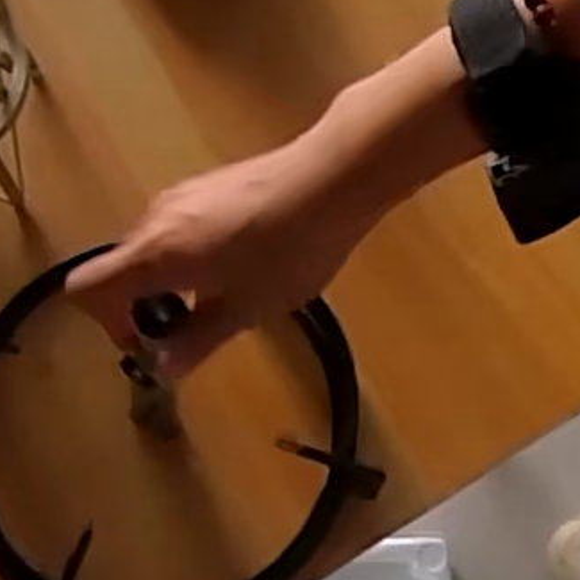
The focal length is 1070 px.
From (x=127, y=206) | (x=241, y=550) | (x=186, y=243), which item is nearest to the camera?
(x=186, y=243)

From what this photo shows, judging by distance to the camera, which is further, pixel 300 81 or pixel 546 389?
pixel 300 81

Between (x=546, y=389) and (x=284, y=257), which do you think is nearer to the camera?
(x=284, y=257)

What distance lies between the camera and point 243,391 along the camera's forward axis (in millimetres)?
531

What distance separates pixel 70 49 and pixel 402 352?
10.21 inches

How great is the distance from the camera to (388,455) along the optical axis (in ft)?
1.74

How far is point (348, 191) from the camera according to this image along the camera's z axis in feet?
1.22

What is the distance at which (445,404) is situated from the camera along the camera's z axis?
53.9 cm

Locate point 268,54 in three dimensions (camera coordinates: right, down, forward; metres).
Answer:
(-0.013, -0.142, 0.638)

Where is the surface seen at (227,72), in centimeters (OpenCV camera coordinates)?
(-3.7, -13.0, 63.1)

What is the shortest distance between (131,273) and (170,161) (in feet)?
0.76

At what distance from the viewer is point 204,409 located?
1.737 ft

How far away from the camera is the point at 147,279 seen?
0.40m

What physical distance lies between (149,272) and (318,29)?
302 mm

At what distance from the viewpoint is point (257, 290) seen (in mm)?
402

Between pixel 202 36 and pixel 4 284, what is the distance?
0.621 feet

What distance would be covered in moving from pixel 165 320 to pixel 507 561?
1.01 metres

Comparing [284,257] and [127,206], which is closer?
[284,257]

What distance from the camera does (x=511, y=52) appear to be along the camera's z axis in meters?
0.33

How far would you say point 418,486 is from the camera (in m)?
0.53

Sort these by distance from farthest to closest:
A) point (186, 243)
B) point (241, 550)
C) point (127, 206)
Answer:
point (127, 206) → point (241, 550) → point (186, 243)

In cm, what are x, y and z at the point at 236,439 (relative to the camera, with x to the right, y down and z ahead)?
(-2.6, 7.3, 53.0)

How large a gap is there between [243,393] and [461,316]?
4.63 inches
